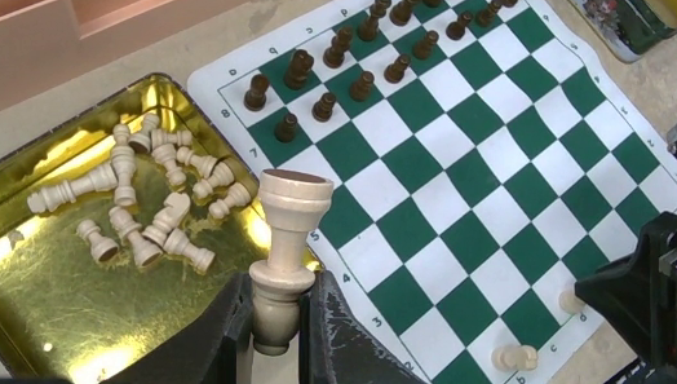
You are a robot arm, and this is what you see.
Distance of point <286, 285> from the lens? roughly 123 mm
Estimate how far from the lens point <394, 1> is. roughly 478 mm
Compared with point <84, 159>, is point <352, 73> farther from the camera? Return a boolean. true
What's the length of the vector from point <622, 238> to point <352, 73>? roughly 260 mm
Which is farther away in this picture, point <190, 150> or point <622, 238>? point <622, 238>
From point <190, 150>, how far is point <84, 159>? roughly 69 mm
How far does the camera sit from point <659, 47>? roughly 548 mm
